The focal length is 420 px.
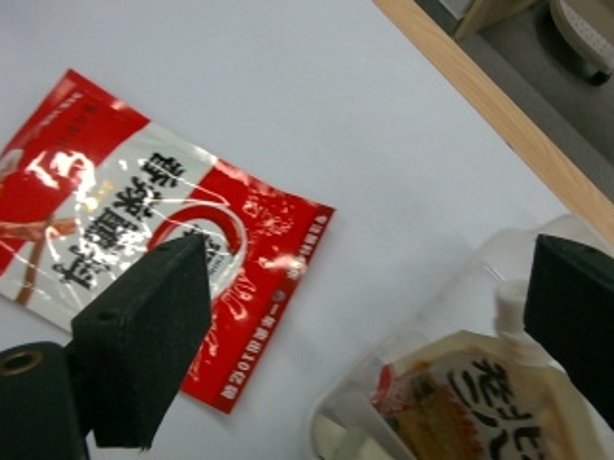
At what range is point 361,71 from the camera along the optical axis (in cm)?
41.4

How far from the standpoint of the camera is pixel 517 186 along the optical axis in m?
0.395

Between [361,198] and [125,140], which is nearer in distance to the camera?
[125,140]

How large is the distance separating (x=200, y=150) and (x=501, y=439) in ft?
0.892

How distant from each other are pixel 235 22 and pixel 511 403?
392mm

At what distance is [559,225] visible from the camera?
11.05 inches

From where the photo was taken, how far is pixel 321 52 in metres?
0.412

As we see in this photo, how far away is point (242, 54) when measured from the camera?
1.267ft

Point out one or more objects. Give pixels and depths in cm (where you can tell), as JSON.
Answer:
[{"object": "spouted pouch", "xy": [474, 393], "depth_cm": 17.9}, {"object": "clear plastic container", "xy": [503, 259]}, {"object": "red-and-white sachet", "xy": [119, 221], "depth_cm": 28.5}]

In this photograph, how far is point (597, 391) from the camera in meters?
0.076

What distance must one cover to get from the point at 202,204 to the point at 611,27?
135.7 centimetres

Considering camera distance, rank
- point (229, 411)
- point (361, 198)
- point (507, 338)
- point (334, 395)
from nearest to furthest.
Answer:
point (507, 338)
point (229, 411)
point (334, 395)
point (361, 198)

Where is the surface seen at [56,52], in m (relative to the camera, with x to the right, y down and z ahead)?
(-0.198, -0.141, 0.341)

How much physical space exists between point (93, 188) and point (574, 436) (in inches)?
11.51

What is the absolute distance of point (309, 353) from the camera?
0.927 ft

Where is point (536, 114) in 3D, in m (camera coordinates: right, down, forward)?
(0.806, -0.408, 1.409)

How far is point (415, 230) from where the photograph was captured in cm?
34.5

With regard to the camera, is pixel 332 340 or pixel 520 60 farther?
pixel 520 60
